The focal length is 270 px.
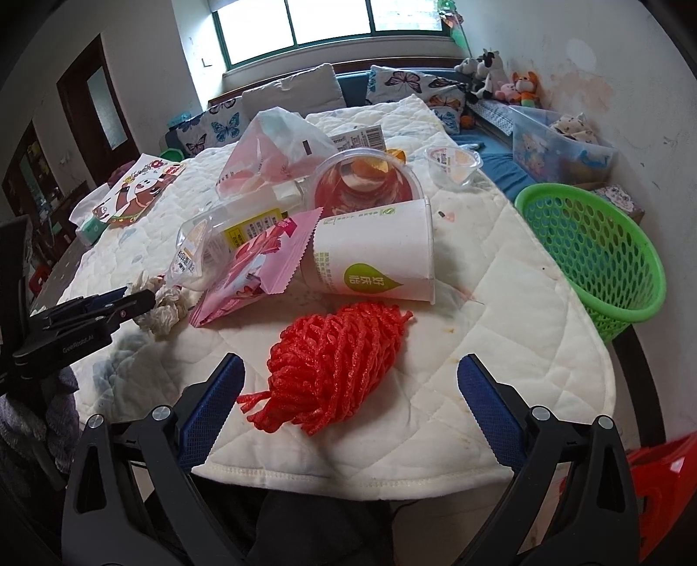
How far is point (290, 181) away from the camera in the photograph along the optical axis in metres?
0.246

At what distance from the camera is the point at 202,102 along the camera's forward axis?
146.3 centimetres

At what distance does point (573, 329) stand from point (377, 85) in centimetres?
161.3

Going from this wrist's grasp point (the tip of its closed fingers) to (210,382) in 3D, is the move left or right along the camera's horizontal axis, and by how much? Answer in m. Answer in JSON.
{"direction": "left", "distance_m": 0.052}

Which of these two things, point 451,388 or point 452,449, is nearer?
point 452,449

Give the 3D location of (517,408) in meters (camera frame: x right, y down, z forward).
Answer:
(0.054, 0.041, 0.067)

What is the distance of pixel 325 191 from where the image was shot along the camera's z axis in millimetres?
194

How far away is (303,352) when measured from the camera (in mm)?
117

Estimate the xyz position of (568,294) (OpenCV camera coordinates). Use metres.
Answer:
(0.176, 0.011, 0.163)

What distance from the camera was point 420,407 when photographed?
0.136 m

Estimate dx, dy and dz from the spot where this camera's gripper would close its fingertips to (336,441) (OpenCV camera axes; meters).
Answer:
(-0.009, 0.053, 0.001)

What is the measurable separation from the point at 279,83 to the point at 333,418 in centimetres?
175.7

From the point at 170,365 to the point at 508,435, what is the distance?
231mm

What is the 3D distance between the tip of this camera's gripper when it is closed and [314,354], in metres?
0.022

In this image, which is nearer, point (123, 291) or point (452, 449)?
point (452, 449)

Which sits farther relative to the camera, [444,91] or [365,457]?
[444,91]

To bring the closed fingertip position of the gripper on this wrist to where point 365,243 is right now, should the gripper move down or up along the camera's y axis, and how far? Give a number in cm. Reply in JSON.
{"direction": "up", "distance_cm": 5.8}

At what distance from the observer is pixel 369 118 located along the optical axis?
0.498 metres

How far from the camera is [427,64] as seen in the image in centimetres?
141.8

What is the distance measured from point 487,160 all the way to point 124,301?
121.4cm

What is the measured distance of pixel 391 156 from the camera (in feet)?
0.569

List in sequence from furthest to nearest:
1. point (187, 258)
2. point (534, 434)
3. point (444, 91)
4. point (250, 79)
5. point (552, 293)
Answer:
point (250, 79) > point (444, 91) > point (187, 258) > point (552, 293) > point (534, 434)

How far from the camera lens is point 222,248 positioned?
206mm

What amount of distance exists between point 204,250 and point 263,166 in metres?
0.089

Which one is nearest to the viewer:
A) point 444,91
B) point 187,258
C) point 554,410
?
point 554,410

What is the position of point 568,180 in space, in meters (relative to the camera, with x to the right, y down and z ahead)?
(0.740, -0.341, 0.640)

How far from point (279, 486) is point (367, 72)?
189.1 centimetres
